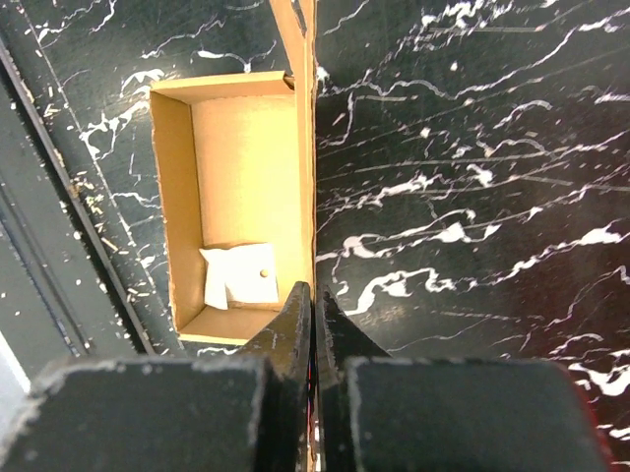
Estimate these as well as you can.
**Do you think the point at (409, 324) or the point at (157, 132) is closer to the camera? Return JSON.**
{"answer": "point at (157, 132)"}

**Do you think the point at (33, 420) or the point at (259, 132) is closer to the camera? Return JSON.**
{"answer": "point at (33, 420)"}

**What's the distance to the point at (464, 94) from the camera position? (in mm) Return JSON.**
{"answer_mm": 276}

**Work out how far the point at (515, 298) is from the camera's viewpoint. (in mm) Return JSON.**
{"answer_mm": 308}

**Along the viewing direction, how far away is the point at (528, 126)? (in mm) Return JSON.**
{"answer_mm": 277}

